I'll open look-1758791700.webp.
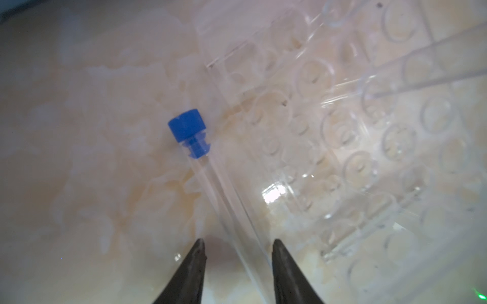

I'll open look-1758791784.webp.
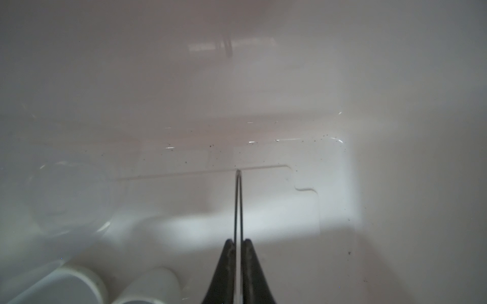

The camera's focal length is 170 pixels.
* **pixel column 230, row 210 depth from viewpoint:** 13.5 cm.
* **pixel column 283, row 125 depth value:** 14.0 cm.
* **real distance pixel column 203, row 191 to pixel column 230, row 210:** 2.5 cm.
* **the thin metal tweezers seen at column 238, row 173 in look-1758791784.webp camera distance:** 13.6 cm.
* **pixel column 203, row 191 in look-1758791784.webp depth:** 13.3 cm.
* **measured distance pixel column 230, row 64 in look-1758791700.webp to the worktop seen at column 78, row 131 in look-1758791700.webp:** 8.4 cm.
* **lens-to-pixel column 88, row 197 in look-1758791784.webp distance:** 12.6 cm.
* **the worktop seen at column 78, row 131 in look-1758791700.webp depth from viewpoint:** 8.7 cm.
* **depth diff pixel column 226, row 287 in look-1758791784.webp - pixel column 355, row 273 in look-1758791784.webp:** -8.1 cm.
